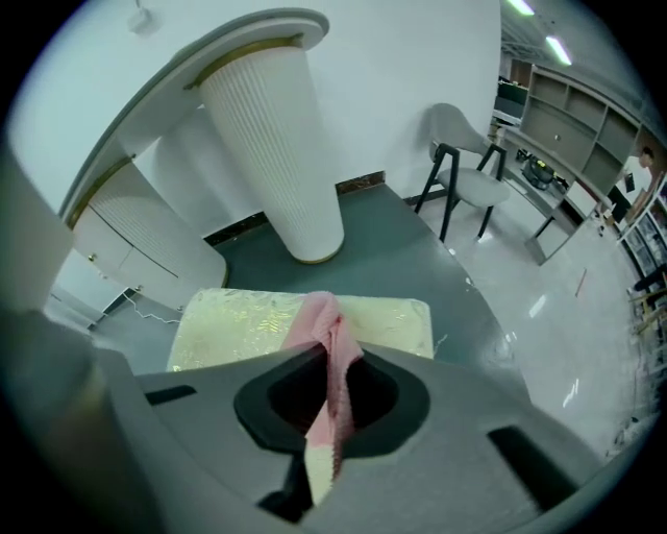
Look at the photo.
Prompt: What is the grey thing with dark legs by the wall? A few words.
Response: A chair with armrests

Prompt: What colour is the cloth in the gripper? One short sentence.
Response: The cloth is mostly pink.

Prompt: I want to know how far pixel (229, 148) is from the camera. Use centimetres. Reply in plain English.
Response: The distance from the camera to pixel (229, 148) is 31.4cm.

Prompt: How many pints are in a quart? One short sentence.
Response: There are two pints in a quart.

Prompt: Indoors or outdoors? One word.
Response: Indoors

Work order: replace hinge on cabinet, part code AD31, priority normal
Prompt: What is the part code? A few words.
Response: Part code AD31

